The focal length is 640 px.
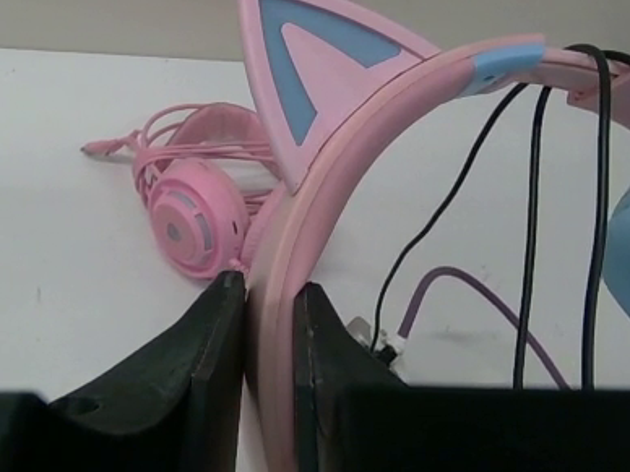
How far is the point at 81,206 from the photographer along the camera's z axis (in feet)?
2.026

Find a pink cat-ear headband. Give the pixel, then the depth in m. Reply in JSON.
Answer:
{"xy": [426, 93], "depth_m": 0.147}

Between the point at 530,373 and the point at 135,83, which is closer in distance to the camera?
the point at 530,373

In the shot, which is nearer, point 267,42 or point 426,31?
point 267,42

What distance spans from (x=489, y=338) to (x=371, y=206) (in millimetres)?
180

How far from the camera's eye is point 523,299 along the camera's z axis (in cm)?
63.3

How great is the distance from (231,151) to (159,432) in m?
0.551

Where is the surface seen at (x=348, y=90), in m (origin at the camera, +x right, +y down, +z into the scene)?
(0.008, -0.034, 0.147)

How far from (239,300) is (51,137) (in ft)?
1.966

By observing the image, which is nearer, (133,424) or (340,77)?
(133,424)

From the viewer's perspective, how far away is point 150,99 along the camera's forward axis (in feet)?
2.328

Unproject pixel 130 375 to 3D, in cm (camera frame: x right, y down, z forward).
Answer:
(-2.6, 2.0, 8.9)

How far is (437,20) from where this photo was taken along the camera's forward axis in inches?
29.34

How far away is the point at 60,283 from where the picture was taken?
57.0 centimetres

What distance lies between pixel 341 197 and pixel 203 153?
1.503ft

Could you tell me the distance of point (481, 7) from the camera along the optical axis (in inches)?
28.87

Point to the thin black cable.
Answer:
(530,231)

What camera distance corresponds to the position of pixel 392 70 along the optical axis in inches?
5.94

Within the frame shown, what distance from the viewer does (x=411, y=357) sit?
59.4 centimetres
